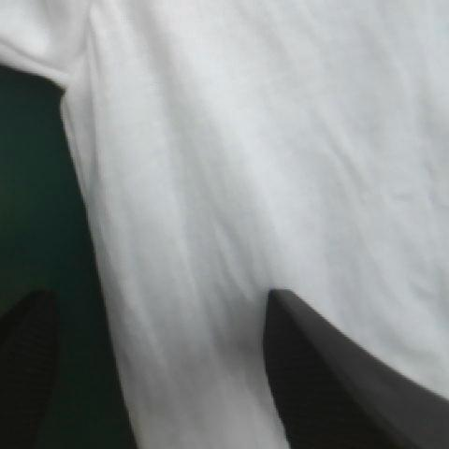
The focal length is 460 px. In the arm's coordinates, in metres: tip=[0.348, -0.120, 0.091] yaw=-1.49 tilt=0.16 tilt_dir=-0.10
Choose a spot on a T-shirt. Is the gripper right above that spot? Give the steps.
T-shirt: at (263, 145)
Where the gripper would land: (166, 319)
Offset right in the image ≈ 0.026 m
Offset up in the image ≈ 0.044 m
Image right, in the arm's axes = (cos(yaw), sin(yaw)) = (cos(-1.49), sin(-1.49)) = (0.081, -0.997)
Image up, in the arm's axes = (-sin(yaw), cos(yaw)) = (0.997, 0.081)
Move = offset right × image right + offset up × image up = 0.026 × (0.081, -0.997) + 0.044 × (0.997, 0.081) = (0.046, -0.022) m
New position = tip + move = (0.348, -0.120) + (0.046, -0.022) = (0.394, -0.142) m
Length of the move = √(0.046² + (-0.022)²) = 0.051 m
Lined up (within 0.02 m)? 0.051 ≥ 0.02, so no
